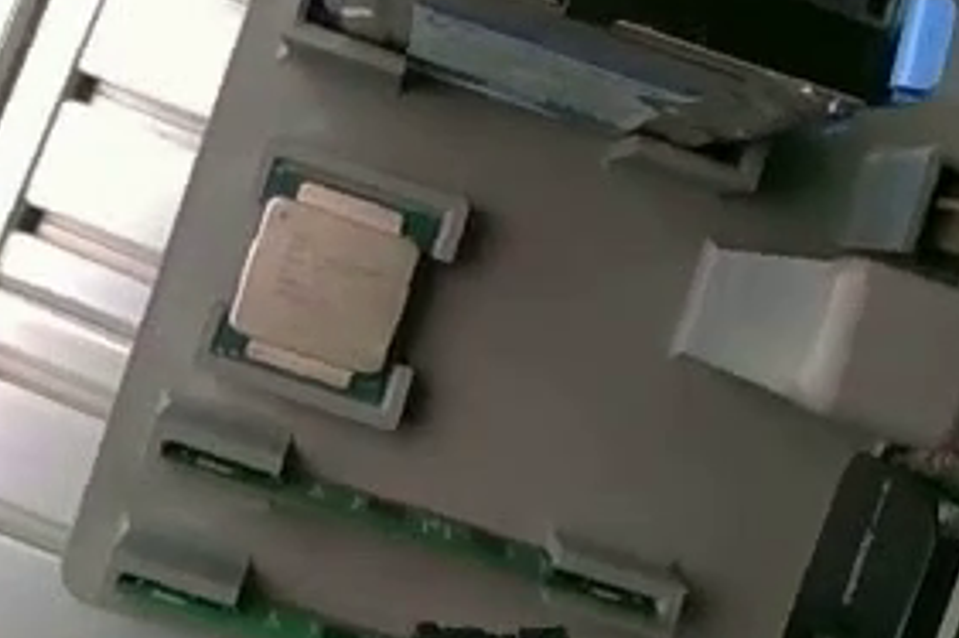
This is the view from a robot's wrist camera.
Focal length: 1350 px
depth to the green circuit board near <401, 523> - 14.0 inches
